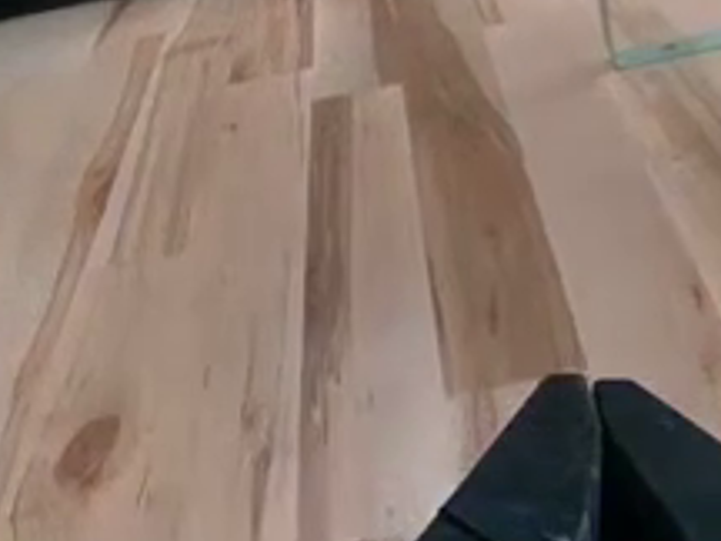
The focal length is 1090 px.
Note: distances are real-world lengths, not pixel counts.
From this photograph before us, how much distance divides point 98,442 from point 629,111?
0.247m

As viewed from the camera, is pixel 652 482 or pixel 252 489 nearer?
pixel 652 482

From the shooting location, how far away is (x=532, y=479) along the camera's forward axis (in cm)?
8.0

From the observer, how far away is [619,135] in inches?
17.02

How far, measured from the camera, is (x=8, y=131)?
1.880ft

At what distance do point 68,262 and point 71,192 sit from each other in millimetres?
62

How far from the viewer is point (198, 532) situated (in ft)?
1.004

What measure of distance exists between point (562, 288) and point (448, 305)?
38 millimetres

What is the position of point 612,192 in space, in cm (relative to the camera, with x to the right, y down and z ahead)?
(9.6, -3.0, 40.0)

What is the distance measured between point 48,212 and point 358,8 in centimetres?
21.9

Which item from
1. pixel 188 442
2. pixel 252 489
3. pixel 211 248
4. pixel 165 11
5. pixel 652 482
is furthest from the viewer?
pixel 165 11

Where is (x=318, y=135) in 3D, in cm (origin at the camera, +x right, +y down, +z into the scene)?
(-1.7, -6.1, 49.2)

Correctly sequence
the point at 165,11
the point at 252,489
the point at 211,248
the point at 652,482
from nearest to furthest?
the point at 652,482 < the point at 252,489 < the point at 211,248 < the point at 165,11

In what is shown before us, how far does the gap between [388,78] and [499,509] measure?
46.6cm

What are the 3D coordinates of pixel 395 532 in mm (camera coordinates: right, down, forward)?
(10, 69, 289)

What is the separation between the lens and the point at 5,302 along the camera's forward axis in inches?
17.06

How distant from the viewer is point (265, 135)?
50.4 centimetres

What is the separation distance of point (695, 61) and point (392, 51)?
0.159m

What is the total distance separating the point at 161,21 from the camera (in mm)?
667

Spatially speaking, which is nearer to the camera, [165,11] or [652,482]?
[652,482]

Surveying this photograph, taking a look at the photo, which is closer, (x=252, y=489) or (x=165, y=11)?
(x=252, y=489)

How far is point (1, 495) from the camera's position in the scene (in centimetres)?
34.0

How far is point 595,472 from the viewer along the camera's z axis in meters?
0.082
